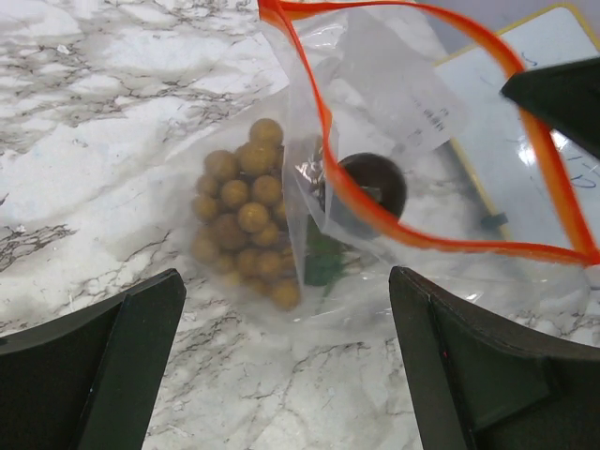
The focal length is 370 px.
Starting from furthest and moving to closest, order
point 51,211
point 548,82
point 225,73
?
point 225,73 → point 51,211 → point 548,82

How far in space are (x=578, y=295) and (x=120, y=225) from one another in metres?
0.560

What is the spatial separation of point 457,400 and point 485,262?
1.320 ft

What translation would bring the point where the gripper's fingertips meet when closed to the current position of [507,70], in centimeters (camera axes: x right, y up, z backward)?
(11.7, 10.4, -4.6)

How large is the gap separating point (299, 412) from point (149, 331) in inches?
9.36

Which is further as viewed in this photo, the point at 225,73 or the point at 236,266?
the point at 225,73

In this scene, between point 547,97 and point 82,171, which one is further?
point 82,171

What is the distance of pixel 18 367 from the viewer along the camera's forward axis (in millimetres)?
62

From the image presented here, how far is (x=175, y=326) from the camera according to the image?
13.8cm

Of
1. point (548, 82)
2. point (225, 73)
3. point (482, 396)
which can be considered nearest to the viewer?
point (482, 396)

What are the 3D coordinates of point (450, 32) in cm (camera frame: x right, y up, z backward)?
(23.8, 32.0, -59.0)

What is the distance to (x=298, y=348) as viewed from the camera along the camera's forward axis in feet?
1.083

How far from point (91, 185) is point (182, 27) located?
21.4cm

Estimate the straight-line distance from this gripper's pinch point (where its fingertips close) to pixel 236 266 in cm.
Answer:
19.3

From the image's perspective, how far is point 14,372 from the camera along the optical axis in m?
0.061

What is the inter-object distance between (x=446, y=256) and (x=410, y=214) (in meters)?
0.064

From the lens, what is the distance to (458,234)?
0.445 metres

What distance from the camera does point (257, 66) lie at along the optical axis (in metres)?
0.425

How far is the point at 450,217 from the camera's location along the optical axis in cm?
45.1

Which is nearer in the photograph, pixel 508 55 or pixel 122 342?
pixel 122 342

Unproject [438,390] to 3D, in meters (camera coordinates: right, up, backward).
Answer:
(0.037, -0.044, -0.099)

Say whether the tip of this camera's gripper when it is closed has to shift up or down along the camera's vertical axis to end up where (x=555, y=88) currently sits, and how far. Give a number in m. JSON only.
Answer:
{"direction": "up", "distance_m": 0.088}

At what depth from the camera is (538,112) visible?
18.4cm

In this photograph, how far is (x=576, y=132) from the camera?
17.6cm

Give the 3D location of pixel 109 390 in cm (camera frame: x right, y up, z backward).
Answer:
(-4.8, -4.0, -9.0)

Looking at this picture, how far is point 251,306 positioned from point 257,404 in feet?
0.266

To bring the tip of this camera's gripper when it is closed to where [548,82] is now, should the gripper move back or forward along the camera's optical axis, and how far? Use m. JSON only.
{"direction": "forward", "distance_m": 0.030}
